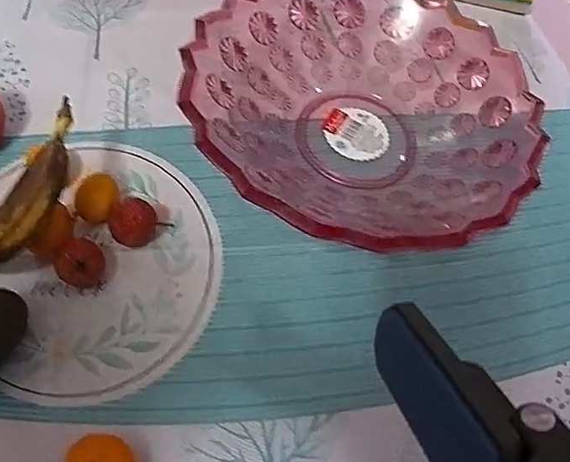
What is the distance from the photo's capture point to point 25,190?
0.888 feet

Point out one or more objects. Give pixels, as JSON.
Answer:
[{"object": "empty pink glass bowl", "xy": [364, 103]}]

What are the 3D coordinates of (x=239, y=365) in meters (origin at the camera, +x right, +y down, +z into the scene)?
(-0.025, 0.083, 0.312)

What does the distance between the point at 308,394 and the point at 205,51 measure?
0.248 metres

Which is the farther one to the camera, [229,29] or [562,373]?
[229,29]

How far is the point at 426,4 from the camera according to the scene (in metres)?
0.417

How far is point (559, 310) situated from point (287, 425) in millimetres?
218

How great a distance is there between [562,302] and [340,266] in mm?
181

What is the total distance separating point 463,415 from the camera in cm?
8.7

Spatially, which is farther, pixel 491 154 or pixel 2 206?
pixel 491 154

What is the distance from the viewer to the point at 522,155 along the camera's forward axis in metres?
0.344

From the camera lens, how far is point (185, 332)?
318 mm

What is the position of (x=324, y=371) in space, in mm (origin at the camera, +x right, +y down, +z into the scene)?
(27, 87, 317)

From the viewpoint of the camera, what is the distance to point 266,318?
0.330 meters

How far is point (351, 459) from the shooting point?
11.43 inches

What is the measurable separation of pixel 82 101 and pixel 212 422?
11.07 inches

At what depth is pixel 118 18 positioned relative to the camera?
46.0cm

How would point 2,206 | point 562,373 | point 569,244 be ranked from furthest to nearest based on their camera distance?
point 569,244 > point 562,373 > point 2,206
